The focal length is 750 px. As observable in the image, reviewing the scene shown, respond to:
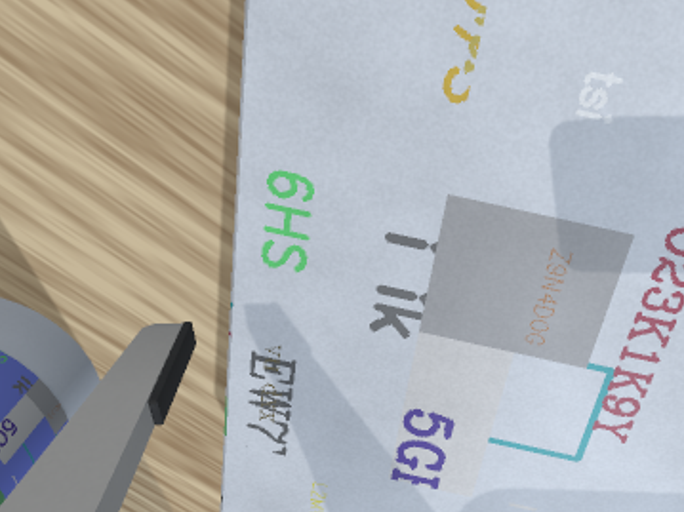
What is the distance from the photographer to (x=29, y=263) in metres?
0.196

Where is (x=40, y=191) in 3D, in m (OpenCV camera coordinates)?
(-0.068, -0.015, 0.184)

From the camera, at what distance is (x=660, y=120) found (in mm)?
112

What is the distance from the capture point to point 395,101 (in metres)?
0.121

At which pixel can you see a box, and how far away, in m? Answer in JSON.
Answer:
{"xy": [583, 137], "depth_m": 0.116}

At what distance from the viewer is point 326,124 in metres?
0.126

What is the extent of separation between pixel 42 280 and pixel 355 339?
9.0 centimetres

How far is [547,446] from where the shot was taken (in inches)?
6.03

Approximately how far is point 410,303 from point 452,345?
12 mm

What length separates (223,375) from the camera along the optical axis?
0.202 m

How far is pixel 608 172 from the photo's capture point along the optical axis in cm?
11.8

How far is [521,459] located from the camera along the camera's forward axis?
157 mm

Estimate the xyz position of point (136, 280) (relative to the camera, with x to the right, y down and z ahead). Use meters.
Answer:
(-0.049, 0.006, 0.192)
